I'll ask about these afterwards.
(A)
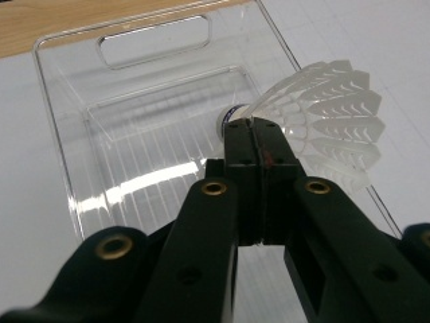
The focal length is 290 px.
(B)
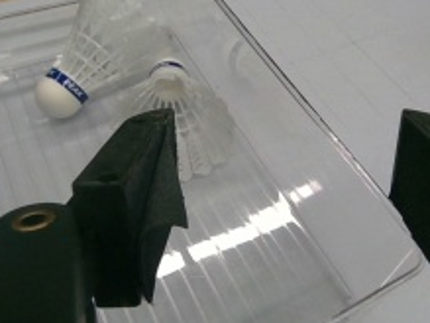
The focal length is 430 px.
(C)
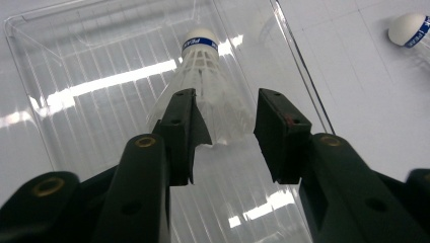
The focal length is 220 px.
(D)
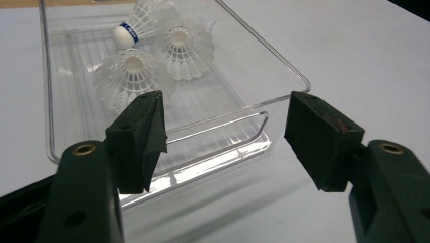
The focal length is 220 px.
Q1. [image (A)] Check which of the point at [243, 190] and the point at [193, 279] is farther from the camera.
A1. The point at [243, 190] is the more distant one.

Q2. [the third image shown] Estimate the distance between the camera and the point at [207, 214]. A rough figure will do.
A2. 19 cm from the camera.

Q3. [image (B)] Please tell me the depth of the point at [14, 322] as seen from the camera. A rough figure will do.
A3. 6 cm, roughly.

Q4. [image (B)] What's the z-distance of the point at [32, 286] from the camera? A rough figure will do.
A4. Depth: 6 cm.

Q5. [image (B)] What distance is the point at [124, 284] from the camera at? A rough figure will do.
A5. The camera is 8 cm from the point at [124, 284].

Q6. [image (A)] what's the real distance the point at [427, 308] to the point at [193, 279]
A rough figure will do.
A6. Somewhere around 4 cm.

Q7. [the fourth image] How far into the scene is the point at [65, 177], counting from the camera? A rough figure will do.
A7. The depth is 6 cm.

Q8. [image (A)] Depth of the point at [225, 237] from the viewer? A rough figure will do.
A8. The camera is 6 cm from the point at [225, 237].

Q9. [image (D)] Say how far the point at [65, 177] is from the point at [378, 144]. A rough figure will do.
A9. They're about 10 cm apart.

